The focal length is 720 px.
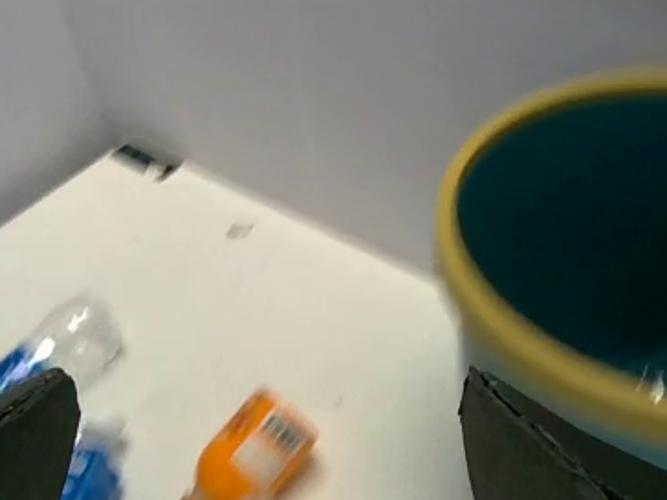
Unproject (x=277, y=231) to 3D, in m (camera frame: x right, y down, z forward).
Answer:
(-0.063, -0.019, 0.800)

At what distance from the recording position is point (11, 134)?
884 mm

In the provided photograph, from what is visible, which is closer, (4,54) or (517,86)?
(517,86)

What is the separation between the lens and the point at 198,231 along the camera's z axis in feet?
2.68

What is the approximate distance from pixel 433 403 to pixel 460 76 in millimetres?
268

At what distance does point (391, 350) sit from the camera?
659 millimetres

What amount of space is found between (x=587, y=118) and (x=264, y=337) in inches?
14.38

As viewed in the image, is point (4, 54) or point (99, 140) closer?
point (4, 54)

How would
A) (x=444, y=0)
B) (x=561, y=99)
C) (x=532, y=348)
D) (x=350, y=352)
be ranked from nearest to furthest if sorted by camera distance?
(x=532, y=348) < (x=561, y=99) < (x=444, y=0) < (x=350, y=352)

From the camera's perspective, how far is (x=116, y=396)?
0.66m

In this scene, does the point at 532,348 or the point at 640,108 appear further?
the point at 640,108

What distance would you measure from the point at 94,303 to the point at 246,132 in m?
0.25

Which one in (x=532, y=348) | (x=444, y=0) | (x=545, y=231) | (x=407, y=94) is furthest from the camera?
(x=407, y=94)

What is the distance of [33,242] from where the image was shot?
2.748ft

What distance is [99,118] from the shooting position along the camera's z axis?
38.48 inches

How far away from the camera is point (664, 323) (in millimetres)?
507

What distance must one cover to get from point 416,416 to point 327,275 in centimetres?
19.5

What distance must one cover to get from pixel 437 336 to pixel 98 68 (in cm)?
56.0

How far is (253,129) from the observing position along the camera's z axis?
777 millimetres

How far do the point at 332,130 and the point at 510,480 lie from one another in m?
0.60

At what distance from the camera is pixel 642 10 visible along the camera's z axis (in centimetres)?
44.7

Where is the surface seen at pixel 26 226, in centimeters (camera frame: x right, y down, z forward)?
(-37.6, -2.9, 86.4)

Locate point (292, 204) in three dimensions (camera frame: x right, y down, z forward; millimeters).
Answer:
(-47, -50, 813)
